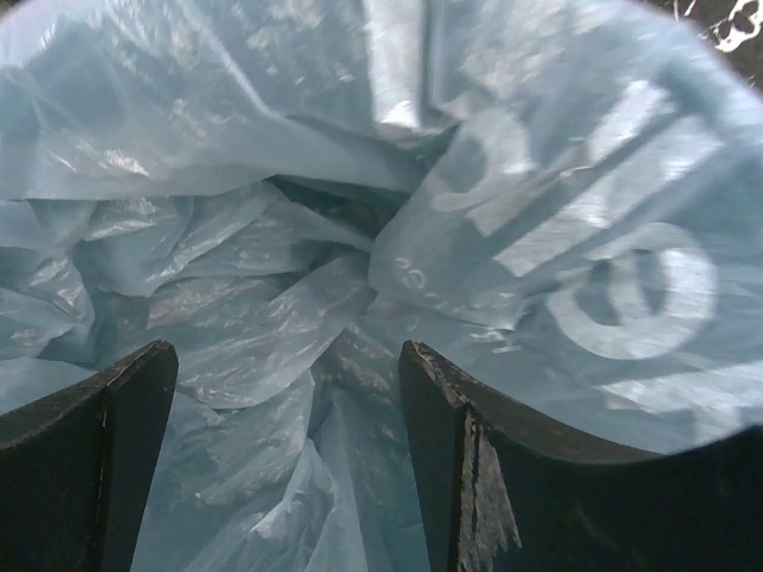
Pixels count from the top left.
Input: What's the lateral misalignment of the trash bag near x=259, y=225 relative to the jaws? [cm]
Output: Left by 1.4 cm
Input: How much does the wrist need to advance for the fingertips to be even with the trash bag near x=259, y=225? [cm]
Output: 8.7 cm
